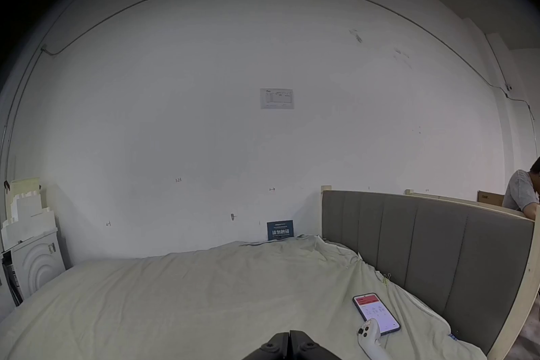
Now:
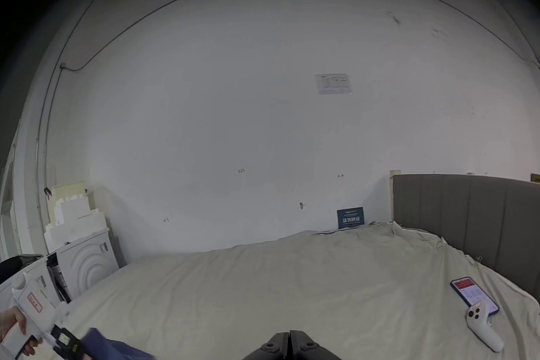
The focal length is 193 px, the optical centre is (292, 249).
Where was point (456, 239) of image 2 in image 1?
[370, 255]
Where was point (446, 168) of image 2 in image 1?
[382, 185]
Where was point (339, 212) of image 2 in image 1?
[269, 224]
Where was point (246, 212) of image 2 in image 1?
[181, 220]
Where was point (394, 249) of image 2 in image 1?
[307, 263]
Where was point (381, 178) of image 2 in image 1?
[312, 193]
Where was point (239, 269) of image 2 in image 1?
[165, 277]
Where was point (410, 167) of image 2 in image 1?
[344, 183]
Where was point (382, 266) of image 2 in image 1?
[289, 280]
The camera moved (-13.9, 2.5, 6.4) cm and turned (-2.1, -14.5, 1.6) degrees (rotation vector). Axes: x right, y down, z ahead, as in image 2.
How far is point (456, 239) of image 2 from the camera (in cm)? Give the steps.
Match in image 1: (370, 255)
Lens distortion: too large to triangulate
Depth by eye ≈ 54.6 cm
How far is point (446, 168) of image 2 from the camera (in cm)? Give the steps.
Match in image 1: (382, 185)
Lens distortion: too large to triangulate
Depth by eye ≈ 107.2 cm
